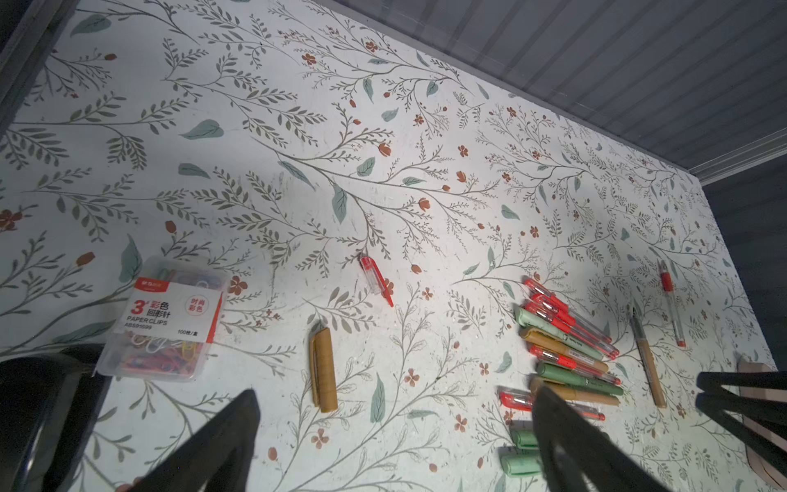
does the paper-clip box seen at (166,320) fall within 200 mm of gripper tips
Yes
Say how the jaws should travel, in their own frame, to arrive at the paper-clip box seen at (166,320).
142 mm left / 29 mm down / 73 mm forward
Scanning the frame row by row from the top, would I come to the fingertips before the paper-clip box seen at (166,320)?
No
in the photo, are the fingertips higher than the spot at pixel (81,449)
Yes
